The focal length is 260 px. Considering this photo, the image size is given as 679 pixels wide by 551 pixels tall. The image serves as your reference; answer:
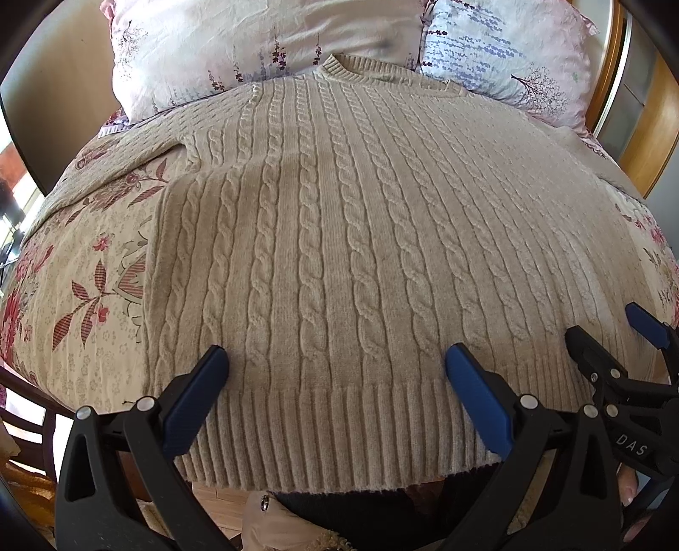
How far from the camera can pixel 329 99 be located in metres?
0.25

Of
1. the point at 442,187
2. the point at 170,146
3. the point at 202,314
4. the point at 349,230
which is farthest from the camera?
the point at 170,146

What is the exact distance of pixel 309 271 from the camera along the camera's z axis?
12.9cm

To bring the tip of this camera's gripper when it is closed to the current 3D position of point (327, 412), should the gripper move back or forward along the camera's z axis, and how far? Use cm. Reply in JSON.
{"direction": "back", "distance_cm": 3.5}

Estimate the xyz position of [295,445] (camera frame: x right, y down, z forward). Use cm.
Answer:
(-1.7, 6.8, 8.8)

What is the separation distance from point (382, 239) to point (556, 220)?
0.16 metres

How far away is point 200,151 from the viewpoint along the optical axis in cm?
19.2

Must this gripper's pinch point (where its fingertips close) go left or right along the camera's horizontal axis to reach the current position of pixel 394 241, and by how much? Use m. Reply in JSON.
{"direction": "right", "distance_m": 0.031}

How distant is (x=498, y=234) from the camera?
5.63 inches

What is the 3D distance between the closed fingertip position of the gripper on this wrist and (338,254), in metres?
0.05

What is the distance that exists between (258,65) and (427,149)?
0.931ft

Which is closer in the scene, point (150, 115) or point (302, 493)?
point (302, 493)

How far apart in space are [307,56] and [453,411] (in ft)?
1.40

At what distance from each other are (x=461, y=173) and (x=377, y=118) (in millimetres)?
107

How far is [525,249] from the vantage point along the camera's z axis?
137 millimetres

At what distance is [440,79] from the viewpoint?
0.996 ft

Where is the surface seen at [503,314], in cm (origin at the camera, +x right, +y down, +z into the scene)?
(8.7, 2.0, 11.7)

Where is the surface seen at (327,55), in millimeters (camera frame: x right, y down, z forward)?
(-15, -323, 277)

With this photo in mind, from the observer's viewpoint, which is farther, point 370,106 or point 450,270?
point 370,106

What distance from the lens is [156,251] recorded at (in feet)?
0.42

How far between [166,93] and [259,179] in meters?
0.33

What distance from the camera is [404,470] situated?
0.271 ft

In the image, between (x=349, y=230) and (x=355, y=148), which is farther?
(x=355, y=148)

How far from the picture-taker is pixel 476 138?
8.48 inches

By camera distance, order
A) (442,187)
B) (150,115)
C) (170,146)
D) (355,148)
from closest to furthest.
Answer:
(442,187) → (355,148) → (170,146) → (150,115)

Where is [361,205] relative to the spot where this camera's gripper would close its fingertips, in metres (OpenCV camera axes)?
(0.014, -0.077, 0.021)

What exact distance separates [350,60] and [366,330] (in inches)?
15.15
